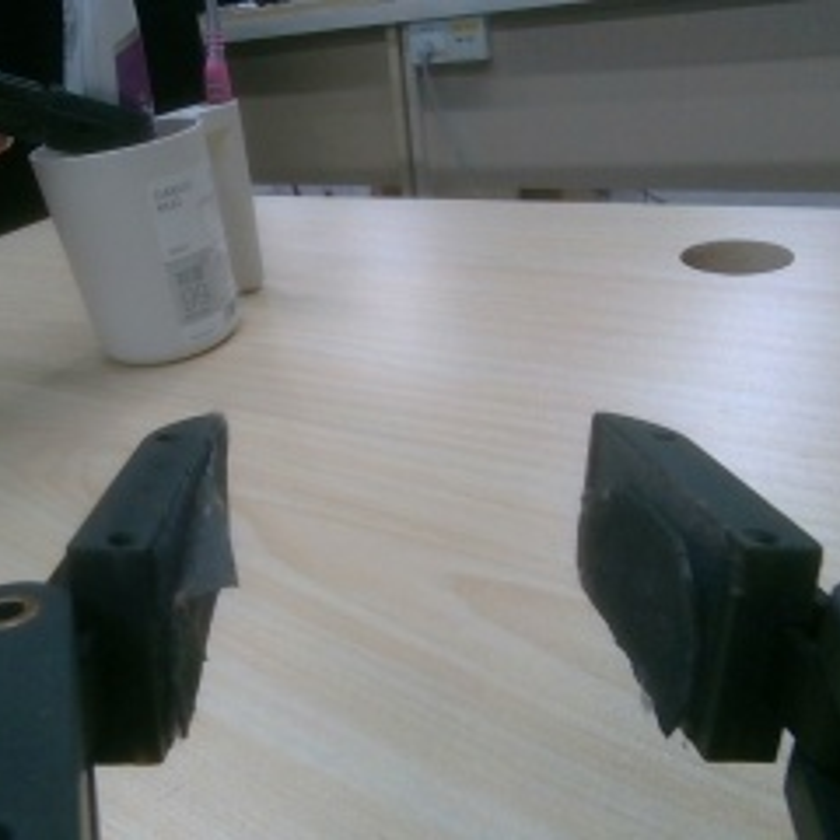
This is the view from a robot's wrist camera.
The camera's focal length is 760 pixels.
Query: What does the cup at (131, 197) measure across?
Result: 7 cm
